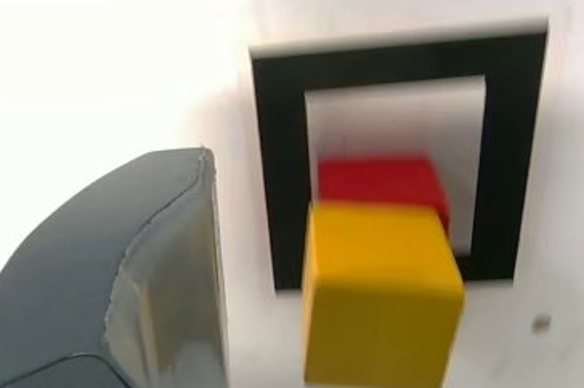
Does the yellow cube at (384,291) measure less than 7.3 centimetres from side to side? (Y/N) Y
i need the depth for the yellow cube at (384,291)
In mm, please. 172 millimetres
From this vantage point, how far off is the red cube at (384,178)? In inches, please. 8.6 inches
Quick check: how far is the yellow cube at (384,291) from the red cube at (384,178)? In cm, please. 5.8 centimetres
